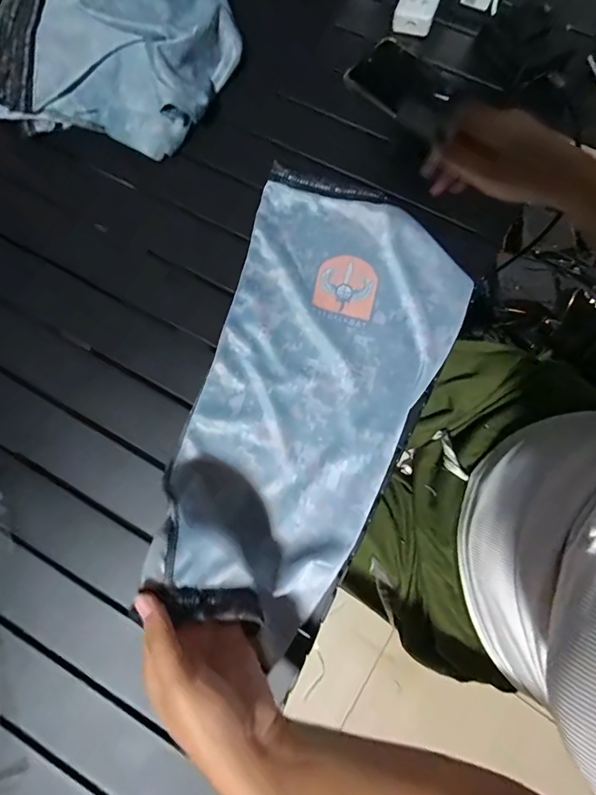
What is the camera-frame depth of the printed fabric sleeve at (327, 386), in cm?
33.3
